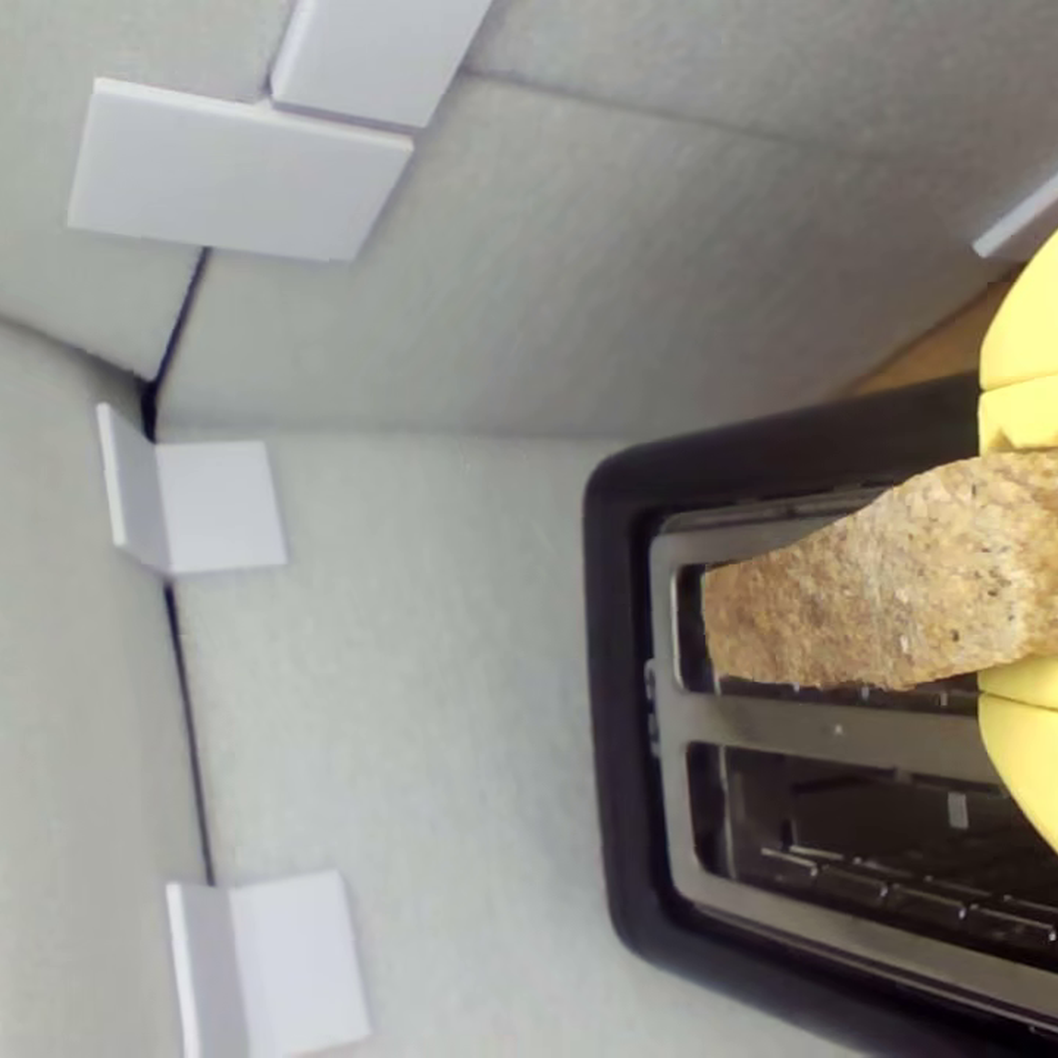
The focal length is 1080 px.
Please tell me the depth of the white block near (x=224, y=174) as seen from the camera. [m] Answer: about 0.434m
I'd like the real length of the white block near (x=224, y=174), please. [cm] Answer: about 12.4cm
